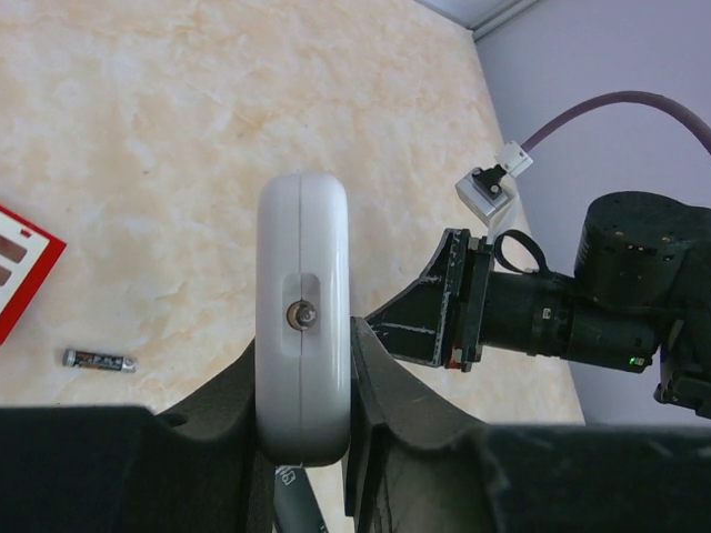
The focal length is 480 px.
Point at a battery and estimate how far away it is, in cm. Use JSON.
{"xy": [84, 360], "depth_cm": 28.2}
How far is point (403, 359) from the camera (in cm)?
35.6
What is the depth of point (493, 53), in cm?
86.9
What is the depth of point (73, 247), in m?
0.301
